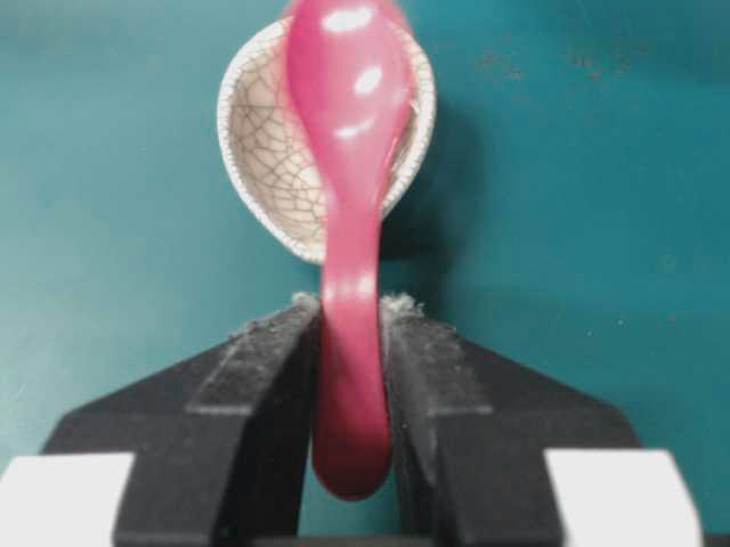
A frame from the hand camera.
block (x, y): block not found
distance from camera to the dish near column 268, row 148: 23cm
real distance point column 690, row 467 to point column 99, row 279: 17cm
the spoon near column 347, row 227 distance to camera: 17cm
